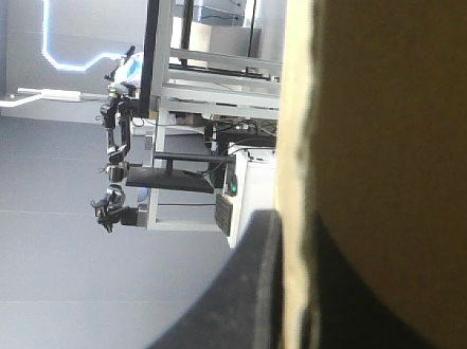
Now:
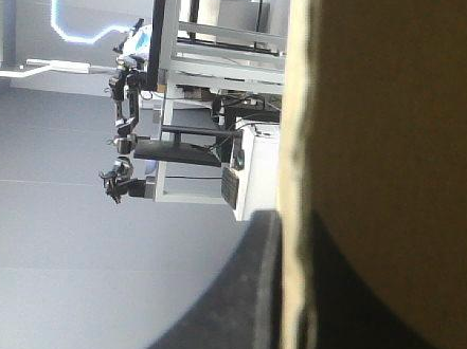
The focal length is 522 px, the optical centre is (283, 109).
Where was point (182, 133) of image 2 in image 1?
[174, 160]
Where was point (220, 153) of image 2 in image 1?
[213, 179]
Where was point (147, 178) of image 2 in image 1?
[139, 206]
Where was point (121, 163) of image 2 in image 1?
[112, 191]
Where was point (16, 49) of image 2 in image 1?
[7, 78]
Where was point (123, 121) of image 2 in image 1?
[115, 148]
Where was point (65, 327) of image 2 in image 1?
out of view
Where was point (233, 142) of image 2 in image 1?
[226, 167]
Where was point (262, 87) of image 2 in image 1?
[254, 112]
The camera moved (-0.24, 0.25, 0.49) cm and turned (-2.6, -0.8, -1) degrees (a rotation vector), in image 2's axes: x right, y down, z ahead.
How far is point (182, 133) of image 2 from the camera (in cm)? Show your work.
In image 1: (174, 160)
Lens distortion: small
With the camera's turn undone = (174, 160) rotated by (2.6, 0.8, 1) degrees = (181, 134)
Shift in x = 181 − 182 = -1 px, too small to triangulate
Depth by eye ≈ 268.1 cm
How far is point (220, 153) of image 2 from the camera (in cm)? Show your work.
In image 1: (213, 179)
Lens distortion: small
With the camera's turn undone = (213, 179) rotated by (2.6, 0.8, 1) degrees = (220, 154)
Shift in y = 154 − 153 = 1 px, too small to triangulate
Depth by eye ≈ 274.5 cm
